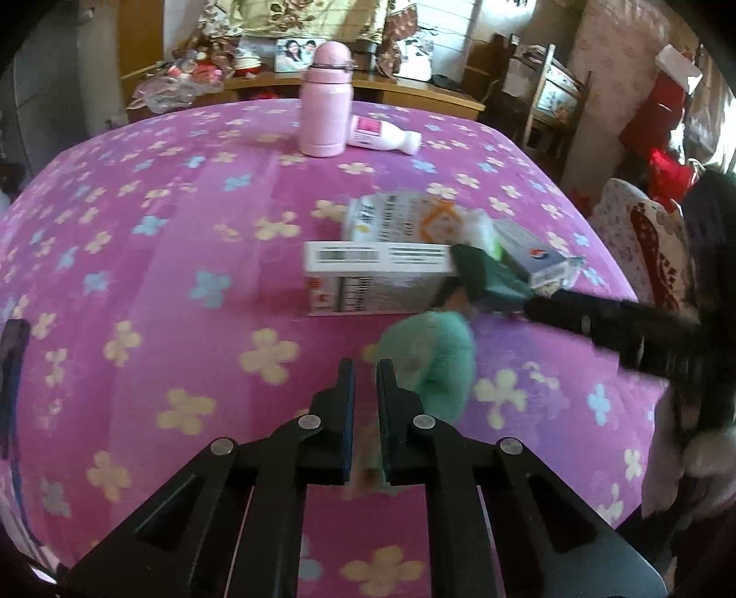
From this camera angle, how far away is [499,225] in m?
0.270

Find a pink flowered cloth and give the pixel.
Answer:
[183, 285]

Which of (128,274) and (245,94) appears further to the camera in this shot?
(245,94)

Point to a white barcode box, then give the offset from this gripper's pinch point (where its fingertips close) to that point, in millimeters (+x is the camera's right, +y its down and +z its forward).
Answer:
(377, 275), offset (9, -50, 47)

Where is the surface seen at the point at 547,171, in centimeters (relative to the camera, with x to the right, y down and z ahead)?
(102.2, -72.1, 122.2)

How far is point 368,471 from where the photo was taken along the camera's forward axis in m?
0.146

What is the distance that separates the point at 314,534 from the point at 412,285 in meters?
0.172

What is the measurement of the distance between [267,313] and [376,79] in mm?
1403

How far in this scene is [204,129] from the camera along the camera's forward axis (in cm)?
41.5

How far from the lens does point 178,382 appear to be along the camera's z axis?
0.159 metres

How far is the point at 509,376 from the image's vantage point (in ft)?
0.646

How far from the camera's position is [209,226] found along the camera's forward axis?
0.251 m

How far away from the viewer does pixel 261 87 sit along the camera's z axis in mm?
1006

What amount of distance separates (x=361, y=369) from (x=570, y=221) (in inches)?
17.78

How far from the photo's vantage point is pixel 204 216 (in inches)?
10.21

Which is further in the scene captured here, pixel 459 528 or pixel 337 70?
pixel 337 70

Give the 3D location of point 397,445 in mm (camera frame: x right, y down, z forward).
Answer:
(10, 42, 74)

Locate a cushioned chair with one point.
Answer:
(644,257)

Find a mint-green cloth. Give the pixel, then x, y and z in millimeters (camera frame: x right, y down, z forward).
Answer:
(432, 363), at (35, 32, 139)

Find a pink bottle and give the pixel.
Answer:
(324, 106)

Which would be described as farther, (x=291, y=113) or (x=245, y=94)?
(x=245, y=94)

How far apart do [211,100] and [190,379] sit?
136.2cm

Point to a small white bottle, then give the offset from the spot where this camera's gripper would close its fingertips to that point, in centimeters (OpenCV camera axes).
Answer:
(381,137), offset (2.6, -27.4, 23.7)
